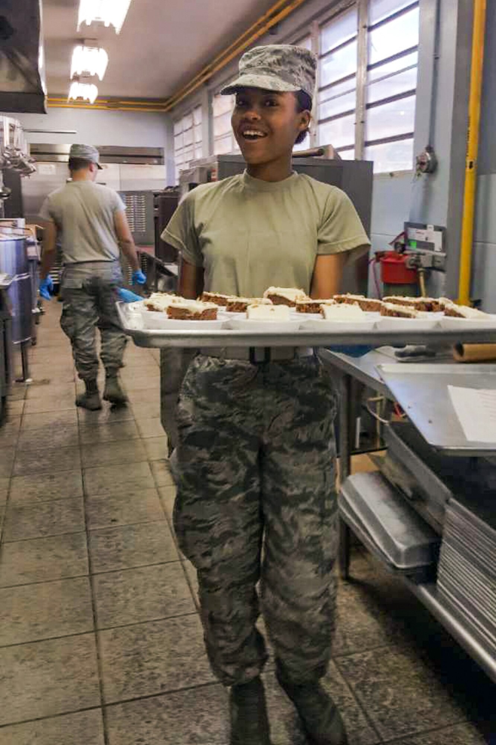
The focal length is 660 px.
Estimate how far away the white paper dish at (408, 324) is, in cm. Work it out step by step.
Endpoints: (378, 321), (438, 321)
Real span ~ 12.8 cm
Apparent span = 438 - 378 = 60 px
Distance = focal length * real span / apparent span = 660 * 12.8 / 60 = 140.8 cm
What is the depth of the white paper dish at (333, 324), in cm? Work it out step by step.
Endpoints: (300, 325), (373, 325)
Real span ~ 14.5 cm
Apparent span = 373 - 300 = 73 px
Distance = focal length * real span / apparent span = 660 * 14.5 / 73 = 131.1 cm
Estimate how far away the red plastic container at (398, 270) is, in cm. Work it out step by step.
Endpoints: (380, 271), (416, 271)
Real span ~ 20.8 cm
Apparent span = 416 - 380 = 36 px
Distance = focal length * real span / apparent span = 660 * 20.8 / 36 = 381.3 cm
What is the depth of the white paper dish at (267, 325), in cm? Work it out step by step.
Endpoints: (225, 324), (299, 327)
Real span ~ 14.1 cm
Apparent span = sqrt((299 - 225)**2 + (327 - 324)**2) = 74 px
Distance = focal length * real span / apparent span = 660 * 14.1 / 74 = 125.8 cm
